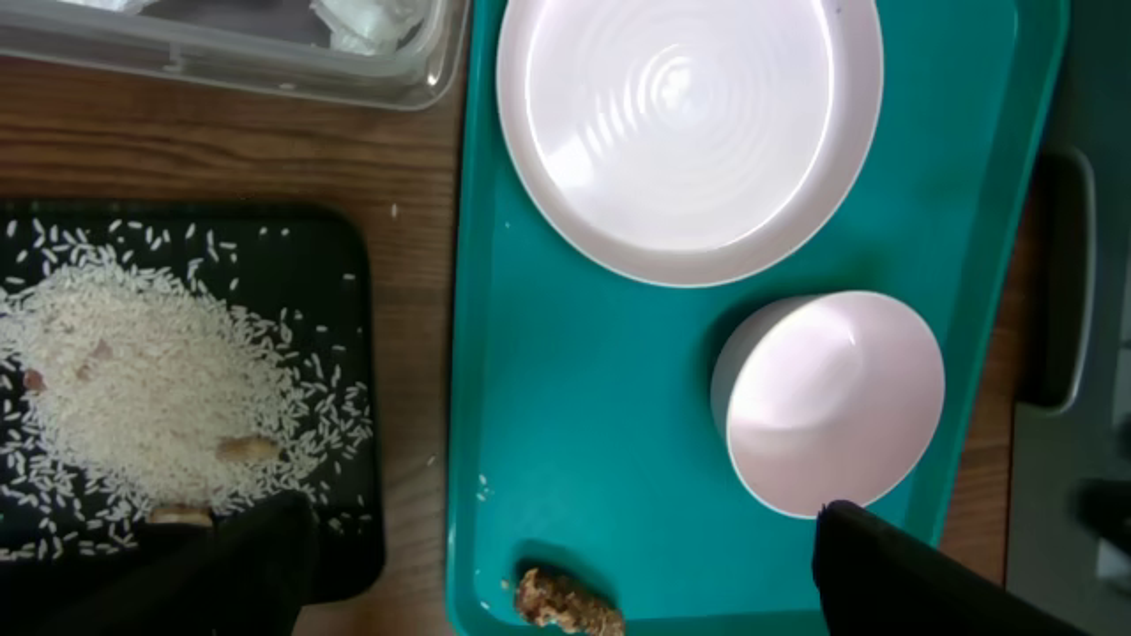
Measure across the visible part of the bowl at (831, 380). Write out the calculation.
Physical size: about 12.4 cm
Edges: (717, 426), (943, 375)
Apparent size = sqrt((943 - 717)^2 + (426 - 375)^2) = 232 px
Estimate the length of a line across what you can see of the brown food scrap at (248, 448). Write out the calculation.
Physical size: about 2.8 cm
Edges: (218, 448), (280, 448)
Apparent size = 280 - 218 = 62 px
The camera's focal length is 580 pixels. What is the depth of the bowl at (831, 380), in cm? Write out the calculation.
Depth = focal length * physical size / apparent size = 580 * 12.4 / 232 = 31.0 cm
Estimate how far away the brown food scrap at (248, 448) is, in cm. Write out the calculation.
Depth = focal length * physical size / apparent size = 580 * 2.8 / 62 = 26.2 cm
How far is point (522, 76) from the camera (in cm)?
25.4
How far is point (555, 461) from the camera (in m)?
0.313
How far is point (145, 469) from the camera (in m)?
0.273
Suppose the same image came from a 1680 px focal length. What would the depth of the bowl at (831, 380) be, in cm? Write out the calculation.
Depth = focal length * physical size / apparent size = 1680 * 12.4 / 232 = 89.8 cm
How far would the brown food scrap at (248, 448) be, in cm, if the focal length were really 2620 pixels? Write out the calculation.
Depth = focal length * physical size / apparent size = 2620 * 2.8 / 62 = 118.3 cm
